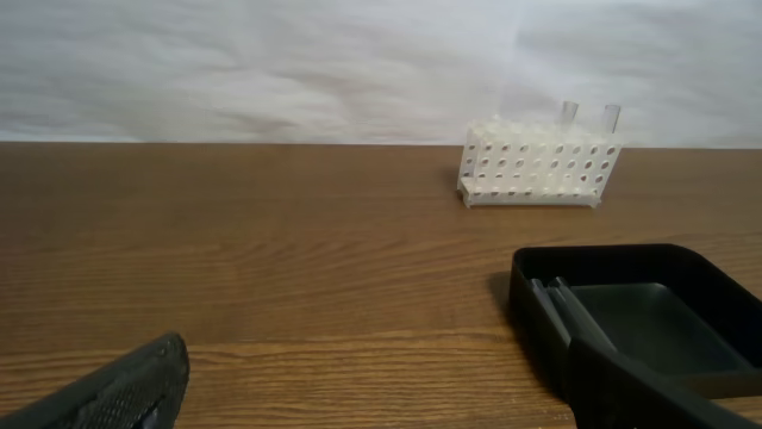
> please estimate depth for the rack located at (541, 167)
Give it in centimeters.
46.4
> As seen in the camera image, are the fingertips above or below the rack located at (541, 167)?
below
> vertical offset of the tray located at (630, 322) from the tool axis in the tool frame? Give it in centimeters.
down by 15.4
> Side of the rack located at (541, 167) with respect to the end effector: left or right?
right
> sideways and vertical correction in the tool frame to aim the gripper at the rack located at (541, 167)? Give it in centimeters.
right by 19.1 / down by 7.9
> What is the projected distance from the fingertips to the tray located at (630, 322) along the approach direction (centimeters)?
18.9
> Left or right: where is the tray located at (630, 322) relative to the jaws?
right
